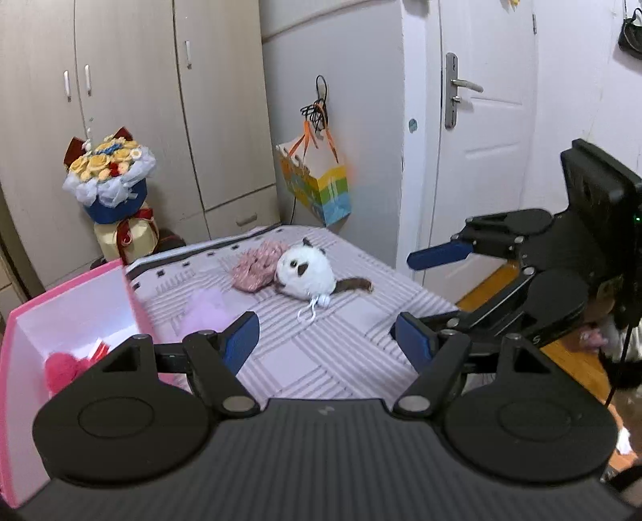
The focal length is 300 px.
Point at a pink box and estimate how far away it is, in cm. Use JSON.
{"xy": [94, 306], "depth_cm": 31.8}
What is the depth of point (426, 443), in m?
0.046
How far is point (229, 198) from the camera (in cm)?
114.9
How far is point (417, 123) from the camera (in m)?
0.695
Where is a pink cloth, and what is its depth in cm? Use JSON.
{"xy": [255, 270], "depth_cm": 42.9}
